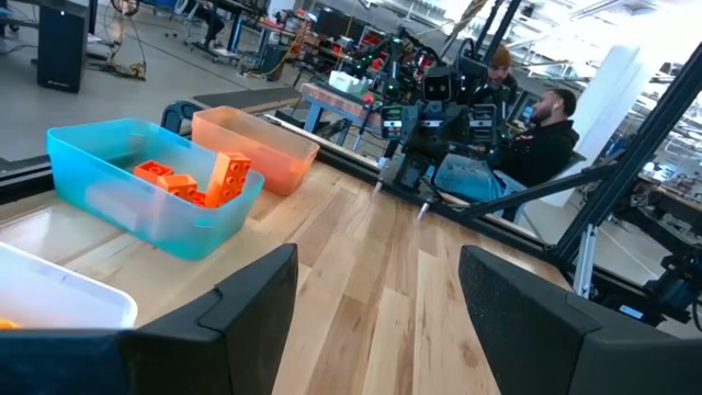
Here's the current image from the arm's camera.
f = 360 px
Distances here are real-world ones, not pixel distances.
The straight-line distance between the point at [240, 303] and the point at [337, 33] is 15 ft.
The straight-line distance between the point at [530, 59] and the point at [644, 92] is 4 ft.
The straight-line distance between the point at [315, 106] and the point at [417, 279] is 5 ft.
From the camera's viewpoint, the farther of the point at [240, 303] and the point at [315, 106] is the point at [315, 106].
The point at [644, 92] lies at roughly 12 ft from the camera.
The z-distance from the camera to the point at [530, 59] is 13 ft.
